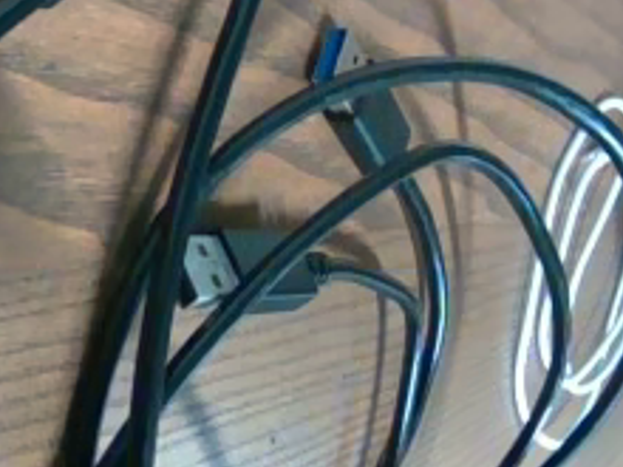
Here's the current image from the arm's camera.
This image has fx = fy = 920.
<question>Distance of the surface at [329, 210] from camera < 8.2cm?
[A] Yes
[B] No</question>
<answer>[B]</answer>
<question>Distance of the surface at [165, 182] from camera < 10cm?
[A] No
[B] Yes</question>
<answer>[A]</answer>
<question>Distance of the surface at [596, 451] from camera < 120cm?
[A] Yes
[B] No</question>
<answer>[A]</answer>
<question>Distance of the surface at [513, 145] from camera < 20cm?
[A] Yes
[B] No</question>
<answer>[B]</answer>
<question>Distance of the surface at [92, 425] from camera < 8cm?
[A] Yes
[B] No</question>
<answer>[B]</answer>
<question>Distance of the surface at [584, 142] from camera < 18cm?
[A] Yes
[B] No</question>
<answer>[B]</answer>
